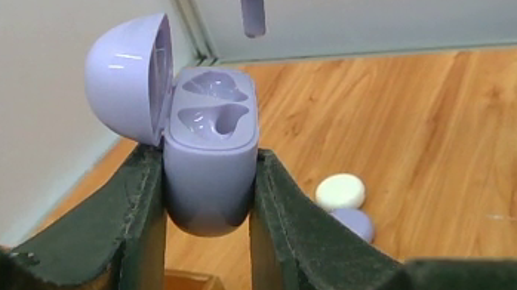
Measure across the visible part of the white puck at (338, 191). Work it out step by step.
Real size: about 4.7 cm
Edge pixels: (316, 194), (365, 189)
Apparent size = sqrt((365 - 316)^2 + (194 - 189)^2) = 49 px
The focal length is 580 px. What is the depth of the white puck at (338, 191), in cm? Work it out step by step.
Depth = focal length * real size / apparent size = 580 * 4.7 / 49 = 55.6 cm
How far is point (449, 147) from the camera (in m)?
0.594
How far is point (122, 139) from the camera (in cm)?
86.9
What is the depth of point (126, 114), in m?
0.118
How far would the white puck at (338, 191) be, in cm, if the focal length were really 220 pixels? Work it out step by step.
Depth = focal length * real size / apparent size = 220 * 4.7 / 49 = 21.1 cm
